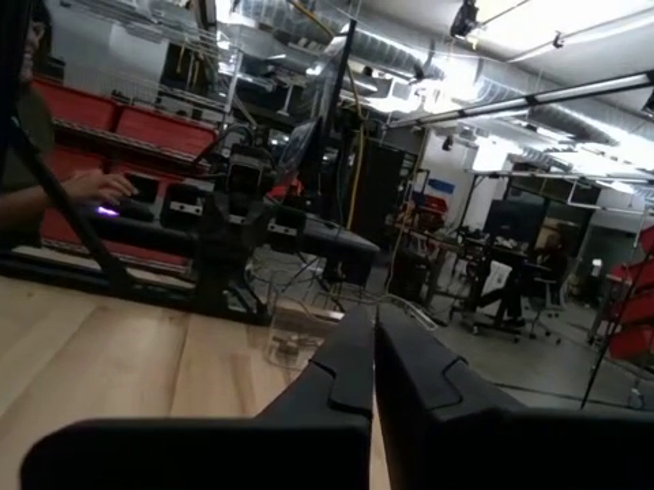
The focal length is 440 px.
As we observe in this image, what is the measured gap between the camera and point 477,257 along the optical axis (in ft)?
15.626

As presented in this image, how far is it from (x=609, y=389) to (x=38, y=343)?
426.9 centimetres

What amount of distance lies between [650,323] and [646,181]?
2302mm

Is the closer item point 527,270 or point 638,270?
point 638,270

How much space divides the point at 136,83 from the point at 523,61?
3926 millimetres

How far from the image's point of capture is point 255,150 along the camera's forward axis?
0.648 m

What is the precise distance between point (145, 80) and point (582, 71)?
4.309 metres

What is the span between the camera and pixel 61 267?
72.0cm

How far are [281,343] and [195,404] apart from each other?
0.227 meters

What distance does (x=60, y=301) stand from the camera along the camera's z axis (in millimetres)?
633

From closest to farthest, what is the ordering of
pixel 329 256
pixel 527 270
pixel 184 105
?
pixel 329 256
pixel 184 105
pixel 527 270

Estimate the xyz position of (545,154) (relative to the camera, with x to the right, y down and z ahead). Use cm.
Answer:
(262.8, -108.9, 536.9)

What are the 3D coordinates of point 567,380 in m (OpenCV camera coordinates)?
(2.066, 1.167, 3.820)

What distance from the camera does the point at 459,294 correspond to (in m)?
5.040

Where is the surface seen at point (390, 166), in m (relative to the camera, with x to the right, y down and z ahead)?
(0.618, -0.766, 4.376)

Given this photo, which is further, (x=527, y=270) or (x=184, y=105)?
(x=527, y=270)

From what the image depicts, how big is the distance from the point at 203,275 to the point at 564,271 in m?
5.015

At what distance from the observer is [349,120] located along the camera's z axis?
4.548 feet

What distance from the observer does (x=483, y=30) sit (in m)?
4.348

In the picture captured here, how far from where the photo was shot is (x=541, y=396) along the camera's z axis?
3.241m

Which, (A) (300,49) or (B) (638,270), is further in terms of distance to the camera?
(A) (300,49)

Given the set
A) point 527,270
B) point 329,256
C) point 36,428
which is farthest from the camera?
point 527,270

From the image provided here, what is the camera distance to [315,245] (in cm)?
114.1
